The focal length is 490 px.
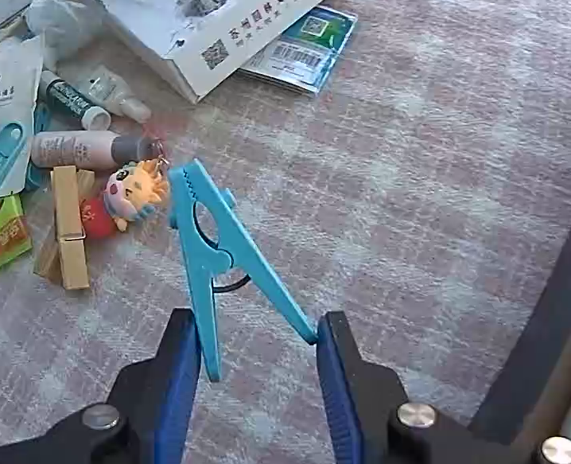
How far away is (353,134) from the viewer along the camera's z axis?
22.5 centimetres

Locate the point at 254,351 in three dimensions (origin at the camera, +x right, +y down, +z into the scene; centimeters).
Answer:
(-1.3, 4.9, 19.9)

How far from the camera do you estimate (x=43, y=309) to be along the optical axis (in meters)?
0.225

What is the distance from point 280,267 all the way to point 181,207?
4.06 inches

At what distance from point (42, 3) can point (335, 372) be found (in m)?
0.287

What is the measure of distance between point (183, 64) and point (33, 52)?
0.109 metres

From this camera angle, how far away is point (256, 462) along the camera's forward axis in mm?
182

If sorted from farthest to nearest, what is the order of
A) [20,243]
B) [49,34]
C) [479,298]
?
[49,34] > [20,243] > [479,298]

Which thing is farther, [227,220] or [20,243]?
[20,243]

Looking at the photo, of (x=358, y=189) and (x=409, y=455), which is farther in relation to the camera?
(x=358, y=189)

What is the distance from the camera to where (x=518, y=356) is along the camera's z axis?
0.164m

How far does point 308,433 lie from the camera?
0.598ft

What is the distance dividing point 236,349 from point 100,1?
0.206 m

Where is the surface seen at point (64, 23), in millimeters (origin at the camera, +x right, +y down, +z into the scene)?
(-137, -128, 262)

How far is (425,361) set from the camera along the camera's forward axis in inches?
7.21

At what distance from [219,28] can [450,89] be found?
4.50 inches

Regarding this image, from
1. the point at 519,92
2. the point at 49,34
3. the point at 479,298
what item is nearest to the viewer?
the point at 479,298

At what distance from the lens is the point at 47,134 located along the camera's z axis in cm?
24.0

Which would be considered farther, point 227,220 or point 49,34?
point 49,34

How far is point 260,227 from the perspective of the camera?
21.8 cm

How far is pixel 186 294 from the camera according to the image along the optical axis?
21.3 centimetres

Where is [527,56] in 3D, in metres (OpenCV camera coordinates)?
(0.127, -0.088, 0.220)

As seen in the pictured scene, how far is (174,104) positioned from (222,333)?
126 millimetres
